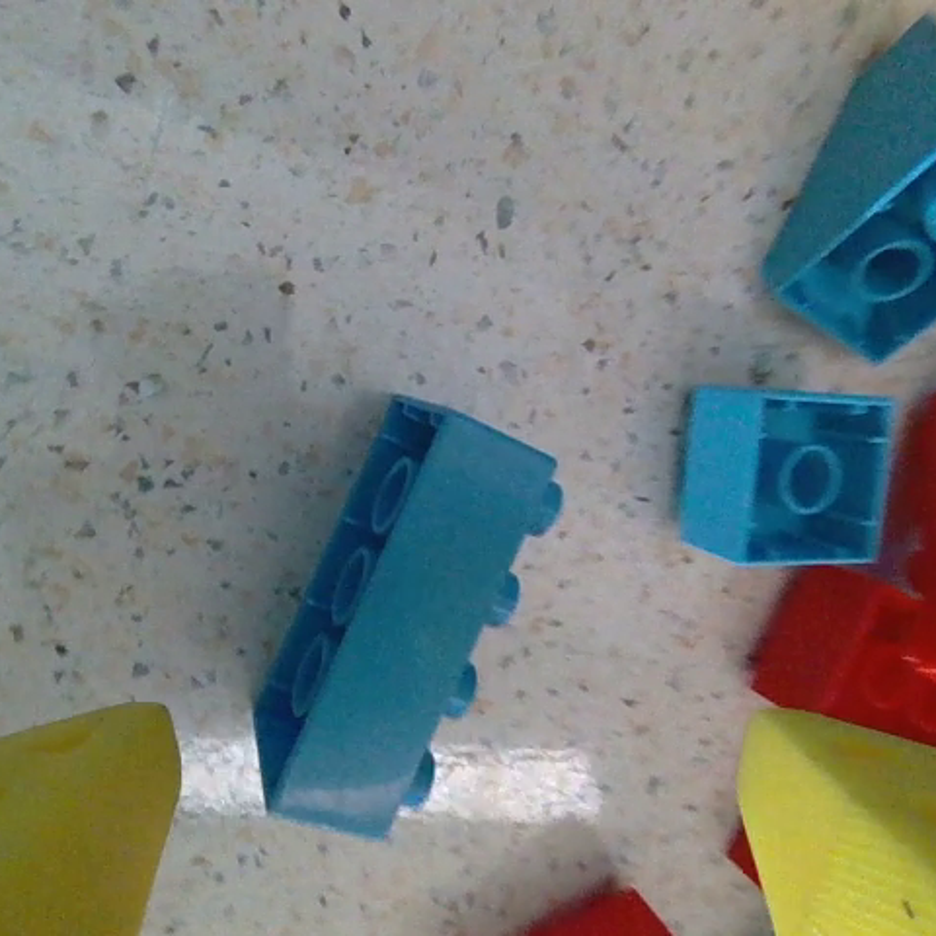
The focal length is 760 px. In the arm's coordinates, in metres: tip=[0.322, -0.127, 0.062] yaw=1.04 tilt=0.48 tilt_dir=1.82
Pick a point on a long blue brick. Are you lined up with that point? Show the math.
Long blue brick: pixel (398, 615)
Where the gripper would land: (413, 685)
Gap right in the picture: about -0.002 m
Gap up in the picture: about 0.010 m
Picture right, in the arm's axes = (cos(yaw), sin(yaw)) = (cos(1.04), sin(1.04)) = (0.506, 0.862)
Picture up, in the arm's axes = (-sin(yaw), cos(yaw)) = (-0.862, 0.506)
Move = gap right * picture right + gap up * picture up = -0.002 * (0.506, 0.862) + 0.010 * (-0.862, 0.506) = (-0.010, 0.003) m
New position = tip + move = (0.322, -0.127) + (-0.010, 0.003) = (0.312, -0.124) m
Length of the move = sqrt((-0.010)^2 + 0.003^2) = 0.010 m
Lined up (within 0.02 m)? 0.010 < 0.02, so yes
